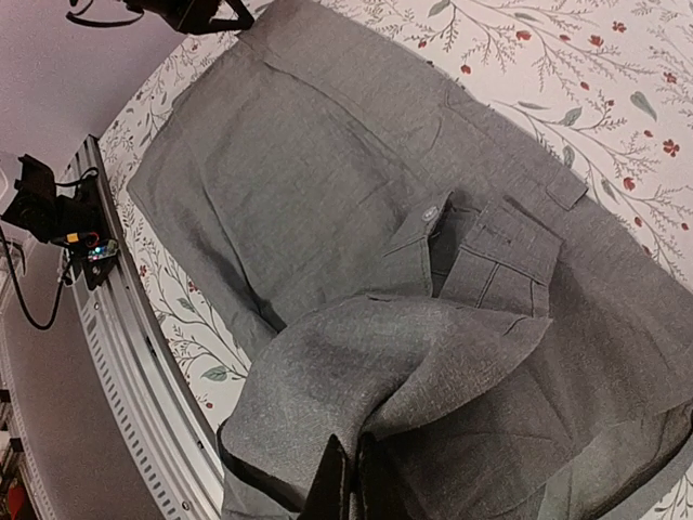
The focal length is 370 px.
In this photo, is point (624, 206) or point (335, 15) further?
point (335, 15)

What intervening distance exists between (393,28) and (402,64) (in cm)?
6.6

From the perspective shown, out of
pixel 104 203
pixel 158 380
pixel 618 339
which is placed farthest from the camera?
pixel 104 203

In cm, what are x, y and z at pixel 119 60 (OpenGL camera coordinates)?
(-38.7, 33.5, -47.9)

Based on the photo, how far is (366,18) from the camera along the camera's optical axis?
356 millimetres

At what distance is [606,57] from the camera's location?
0.816 ft

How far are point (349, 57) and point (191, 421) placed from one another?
0.399 meters

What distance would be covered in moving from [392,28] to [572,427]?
15.57 inches

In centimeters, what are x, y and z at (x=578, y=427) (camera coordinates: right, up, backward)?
(15.2, -11.1, -19.3)

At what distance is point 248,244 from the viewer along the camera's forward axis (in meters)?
0.335

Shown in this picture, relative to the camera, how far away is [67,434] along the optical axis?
1.287ft

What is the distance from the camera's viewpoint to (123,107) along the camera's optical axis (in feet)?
1.805

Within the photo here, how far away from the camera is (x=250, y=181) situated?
35.3 centimetres

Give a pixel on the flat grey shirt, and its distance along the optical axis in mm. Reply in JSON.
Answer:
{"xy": [304, 163], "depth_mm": 332}

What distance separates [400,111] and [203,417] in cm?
33.6

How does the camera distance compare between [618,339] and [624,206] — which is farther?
[624,206]

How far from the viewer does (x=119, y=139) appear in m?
0.483

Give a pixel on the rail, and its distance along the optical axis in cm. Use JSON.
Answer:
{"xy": [120, 314], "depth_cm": 38.9}

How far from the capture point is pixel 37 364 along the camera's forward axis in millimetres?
459
